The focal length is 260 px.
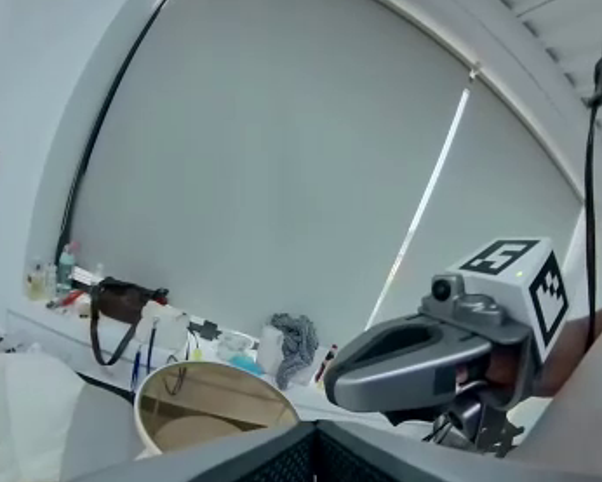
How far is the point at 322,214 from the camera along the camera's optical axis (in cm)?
138.5

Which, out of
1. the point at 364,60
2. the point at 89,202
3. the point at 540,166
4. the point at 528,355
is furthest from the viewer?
the point at 540,166

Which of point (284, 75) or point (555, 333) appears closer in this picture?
point (555, 333)

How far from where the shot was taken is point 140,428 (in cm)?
56.0

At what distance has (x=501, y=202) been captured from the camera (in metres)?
1.60

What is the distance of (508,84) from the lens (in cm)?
147.0

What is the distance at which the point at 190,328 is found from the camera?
1.33 meters

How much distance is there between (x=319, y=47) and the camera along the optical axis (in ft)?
4.31

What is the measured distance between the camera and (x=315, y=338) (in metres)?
1.24

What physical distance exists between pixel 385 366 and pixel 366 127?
4.809ft

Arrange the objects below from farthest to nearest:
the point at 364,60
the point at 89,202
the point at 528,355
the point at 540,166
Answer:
the point at 540,166 > the point at 364,60 > the point at 89,202 > the point at 528,355

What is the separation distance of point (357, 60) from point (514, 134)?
1.27 m

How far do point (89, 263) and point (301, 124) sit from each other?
131.1 centimetres

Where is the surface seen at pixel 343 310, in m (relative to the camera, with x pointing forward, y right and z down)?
(1.440, 0.242, 0.393)

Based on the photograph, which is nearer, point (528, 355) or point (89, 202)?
point (528, 355)

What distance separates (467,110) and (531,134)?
0.72 meters

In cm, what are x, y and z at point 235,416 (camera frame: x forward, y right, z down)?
(113.6, -35.2, 88.1)

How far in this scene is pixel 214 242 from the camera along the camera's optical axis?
1305mm

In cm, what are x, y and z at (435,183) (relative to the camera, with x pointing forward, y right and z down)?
(148.8, 80.2, -37.0)

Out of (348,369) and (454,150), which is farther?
(454,150)

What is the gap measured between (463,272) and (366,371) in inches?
4.64

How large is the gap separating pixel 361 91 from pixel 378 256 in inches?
36.36

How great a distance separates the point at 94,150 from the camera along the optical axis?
117.5 cm
